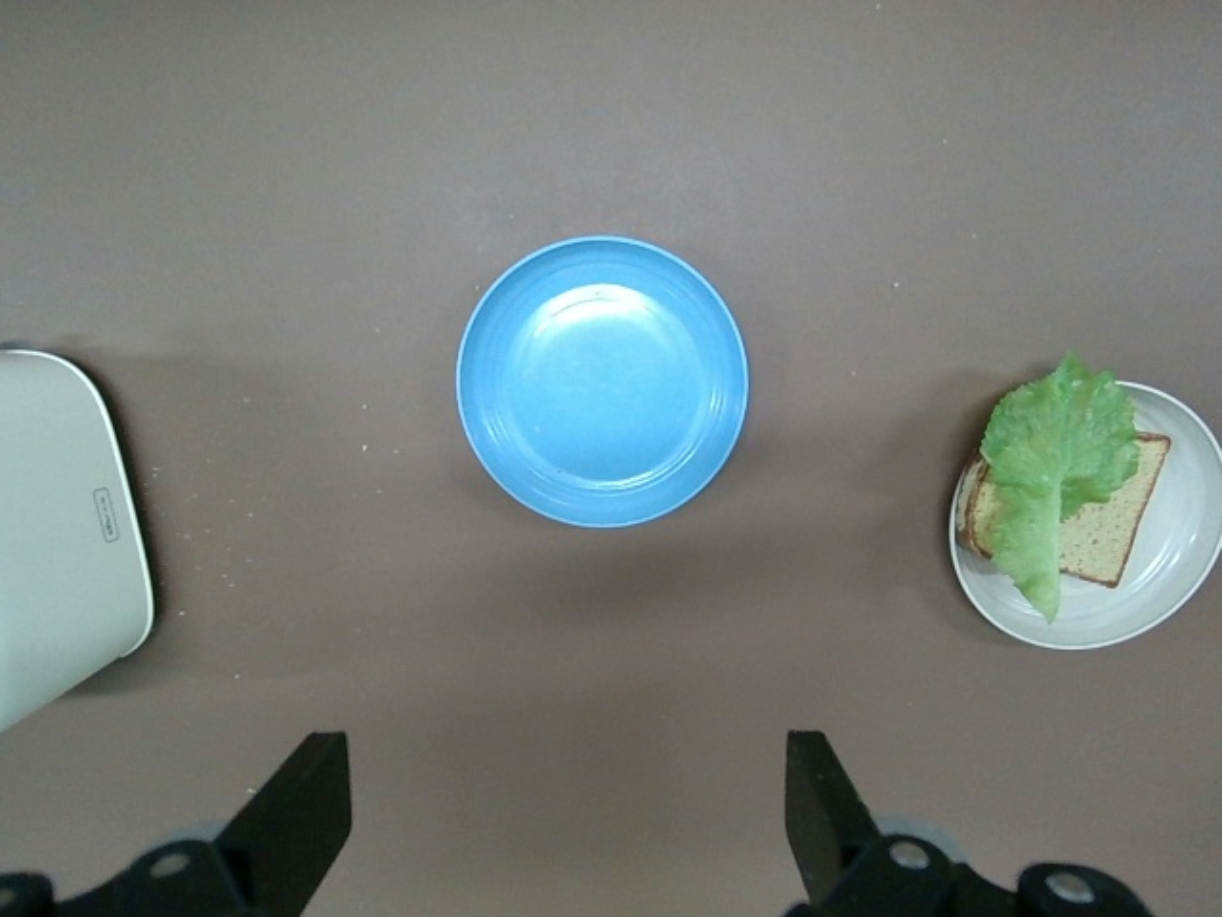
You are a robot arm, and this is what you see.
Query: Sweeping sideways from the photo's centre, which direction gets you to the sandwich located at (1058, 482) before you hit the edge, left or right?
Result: right
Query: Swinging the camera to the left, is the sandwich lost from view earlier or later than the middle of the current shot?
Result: earlier
